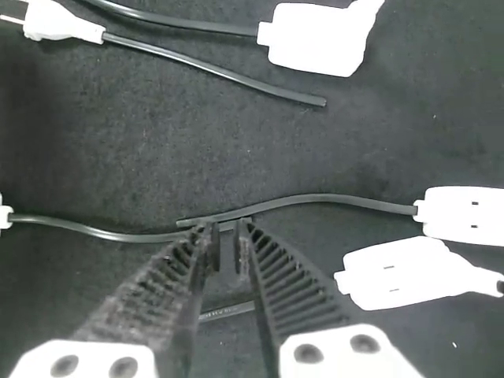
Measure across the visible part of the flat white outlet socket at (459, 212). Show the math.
True span ≈ 2.8 cm
Endpoints: (458, 241), (460, 186)
Span in the image = √((460 - 458)² + (241 - 186)²) = 55 px
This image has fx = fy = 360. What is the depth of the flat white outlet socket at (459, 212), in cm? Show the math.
Distance = focal length × true span / span in the image = 360 × 2.8 / 55 = 18.3 cm
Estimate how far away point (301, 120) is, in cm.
20.0
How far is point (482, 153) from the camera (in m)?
0.197
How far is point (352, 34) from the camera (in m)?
0.182
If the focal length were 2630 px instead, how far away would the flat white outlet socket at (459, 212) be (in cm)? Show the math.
Distance = focal length × true span / span in the image = 2630 × 2.8 / 55 = 133.9 cm
